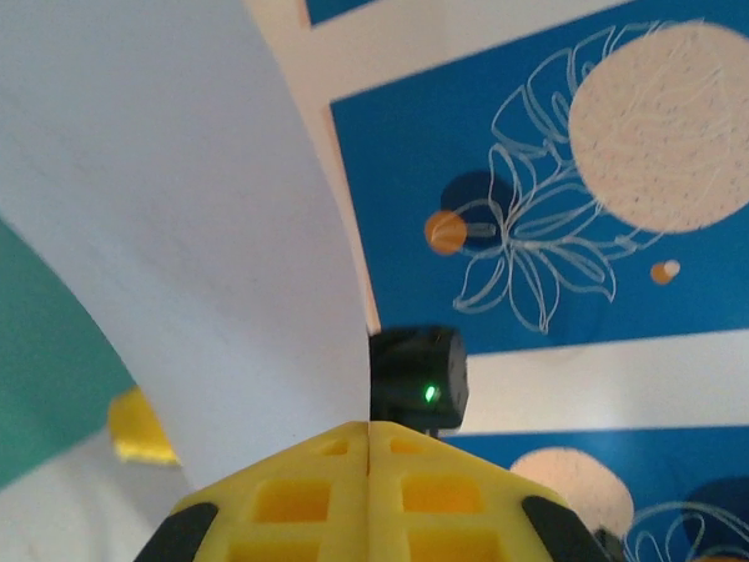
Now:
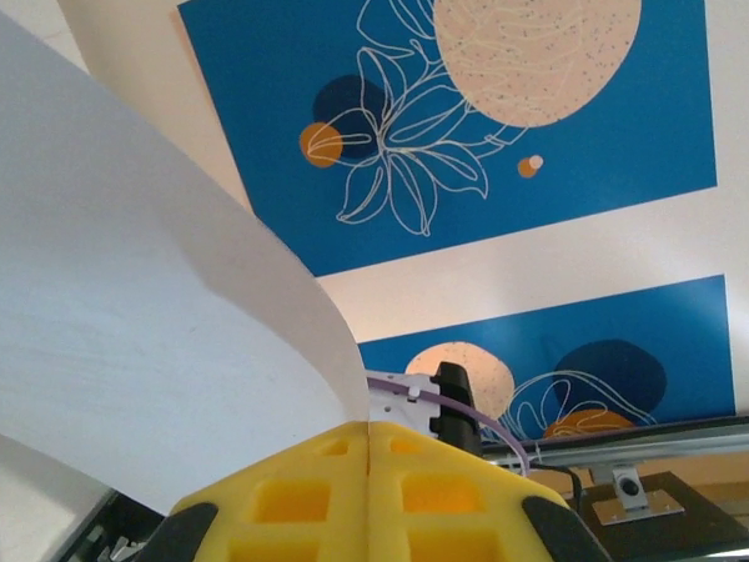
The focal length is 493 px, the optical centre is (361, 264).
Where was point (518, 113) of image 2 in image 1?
[654, 217]
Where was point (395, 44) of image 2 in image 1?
[528, 144]
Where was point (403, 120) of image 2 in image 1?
[530, 216]
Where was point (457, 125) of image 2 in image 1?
[586, 224]
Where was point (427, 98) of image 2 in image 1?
[556, 196]
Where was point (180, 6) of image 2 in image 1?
[332, 103]
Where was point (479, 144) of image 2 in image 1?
[609, 245]
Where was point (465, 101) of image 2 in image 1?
[596, 202]
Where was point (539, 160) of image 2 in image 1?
[676, 267]
